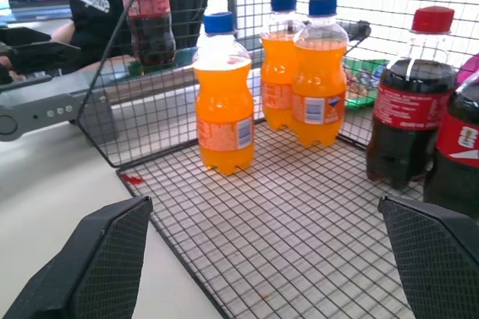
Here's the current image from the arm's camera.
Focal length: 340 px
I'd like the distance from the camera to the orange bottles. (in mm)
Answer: 328
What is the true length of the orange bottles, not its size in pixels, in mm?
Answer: 161
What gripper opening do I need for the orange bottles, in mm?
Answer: 54
